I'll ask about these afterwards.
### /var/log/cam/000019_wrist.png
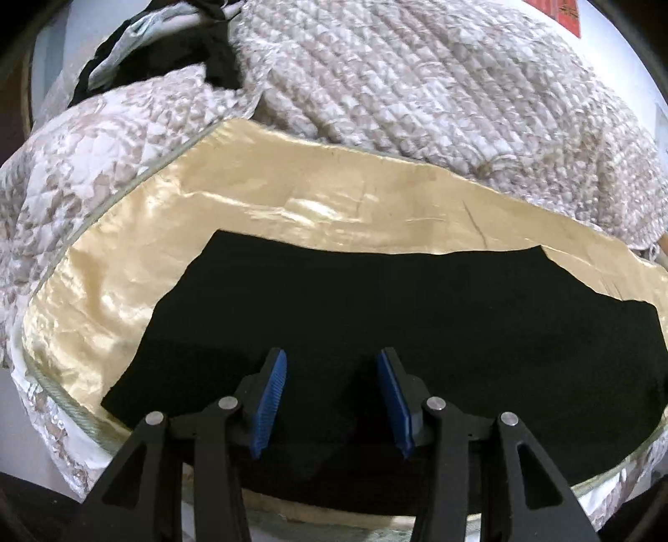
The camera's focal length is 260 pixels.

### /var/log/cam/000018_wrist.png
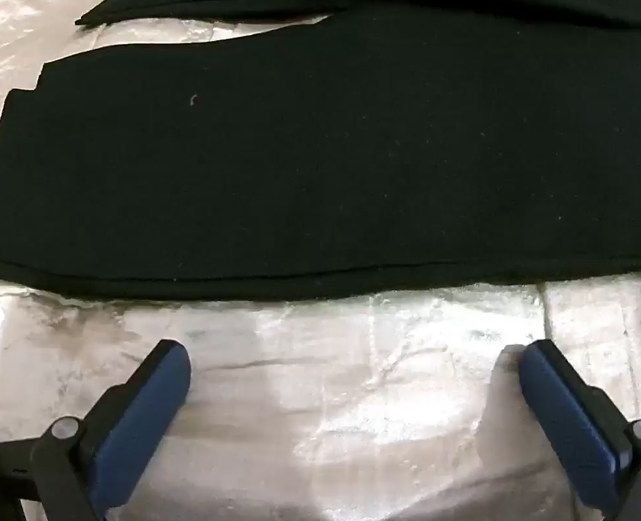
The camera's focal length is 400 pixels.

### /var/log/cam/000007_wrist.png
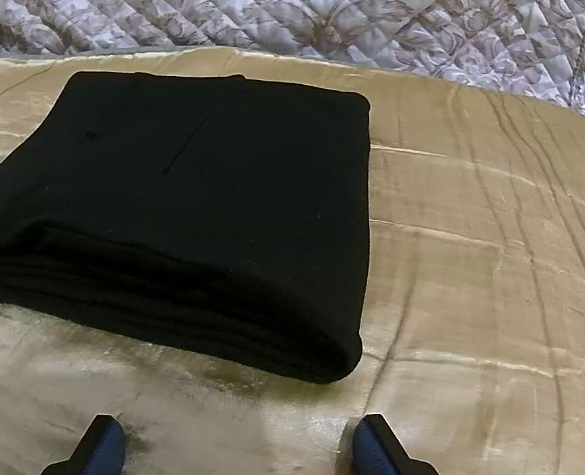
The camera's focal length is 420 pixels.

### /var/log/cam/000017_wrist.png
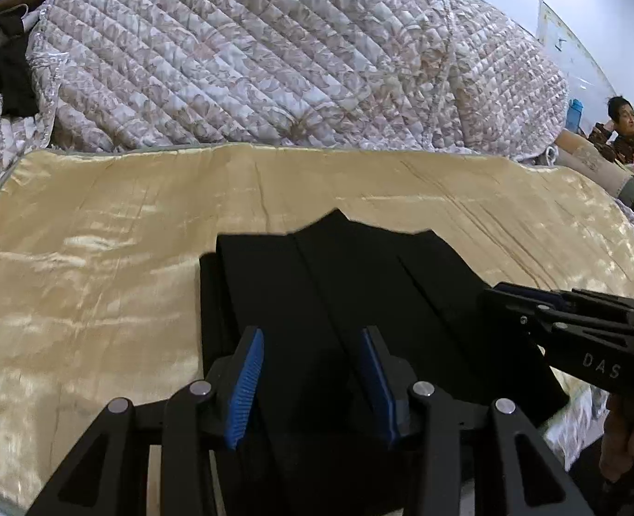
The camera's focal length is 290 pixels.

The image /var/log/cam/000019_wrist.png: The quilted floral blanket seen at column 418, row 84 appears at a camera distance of 34.2 centimeters.
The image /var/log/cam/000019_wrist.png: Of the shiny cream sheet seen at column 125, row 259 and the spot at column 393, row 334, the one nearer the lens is the spot at column 393, row 334.
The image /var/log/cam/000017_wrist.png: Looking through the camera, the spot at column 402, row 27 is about 36.6 centimeters away.
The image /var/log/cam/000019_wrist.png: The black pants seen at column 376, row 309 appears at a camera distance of 15.2 centimeters.
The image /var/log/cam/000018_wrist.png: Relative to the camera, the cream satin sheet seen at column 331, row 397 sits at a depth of 10.2 centimeters.
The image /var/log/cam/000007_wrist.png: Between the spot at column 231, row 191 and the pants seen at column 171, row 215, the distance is 2.6 centimeters.
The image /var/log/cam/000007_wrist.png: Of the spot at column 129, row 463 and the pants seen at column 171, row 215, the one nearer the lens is the spot at column 129, row 463.
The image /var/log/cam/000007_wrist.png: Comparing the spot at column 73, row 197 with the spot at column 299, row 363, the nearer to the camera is the spot at column 299, row 363.
